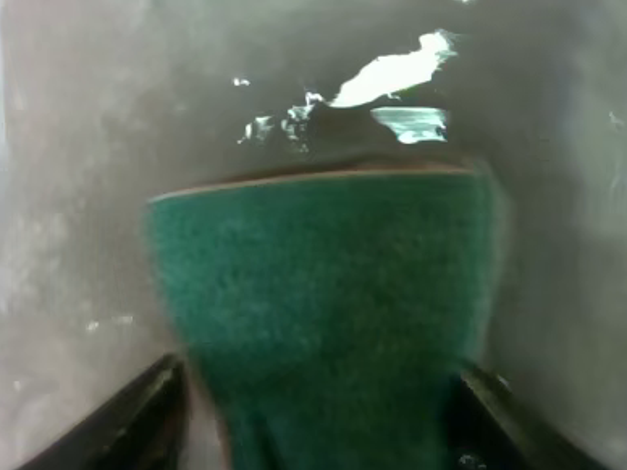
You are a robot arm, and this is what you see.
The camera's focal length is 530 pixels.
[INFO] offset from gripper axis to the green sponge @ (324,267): 2 mm to the right and 23 mm up
